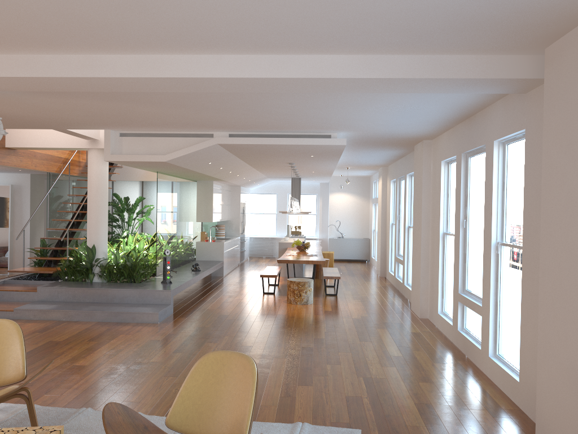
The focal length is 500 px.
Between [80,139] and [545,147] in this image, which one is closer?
[545,147]

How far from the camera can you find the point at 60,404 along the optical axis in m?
4.10

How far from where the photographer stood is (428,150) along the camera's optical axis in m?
7.59

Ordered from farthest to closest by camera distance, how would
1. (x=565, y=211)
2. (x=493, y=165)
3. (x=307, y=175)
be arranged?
(x=307, y=175) → (x=493, y=165) → (x=565, y=211)

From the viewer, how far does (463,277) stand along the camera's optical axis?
6.02 meters

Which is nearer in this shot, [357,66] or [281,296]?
[357,66]

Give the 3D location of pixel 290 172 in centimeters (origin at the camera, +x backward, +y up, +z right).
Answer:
(-1230, 109, 3)

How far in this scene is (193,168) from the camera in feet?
27.7

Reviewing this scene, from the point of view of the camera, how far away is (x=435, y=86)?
3982 millimetres

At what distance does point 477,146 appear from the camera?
5407 mm

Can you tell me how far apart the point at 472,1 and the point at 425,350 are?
13.7 feet

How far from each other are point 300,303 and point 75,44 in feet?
19.2

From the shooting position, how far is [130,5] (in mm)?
2922

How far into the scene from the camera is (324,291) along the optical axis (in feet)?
32.8

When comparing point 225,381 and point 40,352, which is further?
point 40,352

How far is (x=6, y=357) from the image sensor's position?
376 cm

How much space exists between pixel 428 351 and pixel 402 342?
0.45m

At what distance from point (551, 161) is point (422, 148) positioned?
4265 millimetres

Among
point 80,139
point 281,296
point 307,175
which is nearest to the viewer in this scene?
point 80,139

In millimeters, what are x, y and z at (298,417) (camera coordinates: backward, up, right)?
(-3924, -1569, 73)

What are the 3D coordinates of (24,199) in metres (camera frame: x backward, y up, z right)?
(-11.66, 0.41, -6.16)

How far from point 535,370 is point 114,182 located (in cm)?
1104

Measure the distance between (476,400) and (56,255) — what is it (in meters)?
7.70
